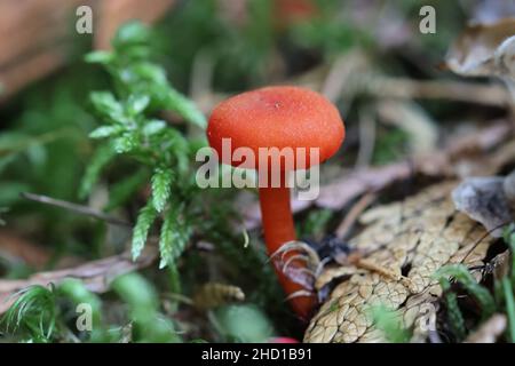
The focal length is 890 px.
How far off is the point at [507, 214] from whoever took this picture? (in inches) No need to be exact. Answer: Maybe 5 inches.
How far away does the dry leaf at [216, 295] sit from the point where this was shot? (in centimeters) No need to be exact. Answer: Looks like 13 centimeters.
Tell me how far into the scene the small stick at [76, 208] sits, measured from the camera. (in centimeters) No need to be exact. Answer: 13 centimeters, roughly.
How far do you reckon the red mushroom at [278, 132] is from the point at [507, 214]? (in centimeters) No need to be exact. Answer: The distance is about 4 centimeters.
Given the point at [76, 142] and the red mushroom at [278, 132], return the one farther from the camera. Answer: Probably the point at [76, 142].
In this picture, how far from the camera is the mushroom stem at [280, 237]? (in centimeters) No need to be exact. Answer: Estimated at 12 centimeters.
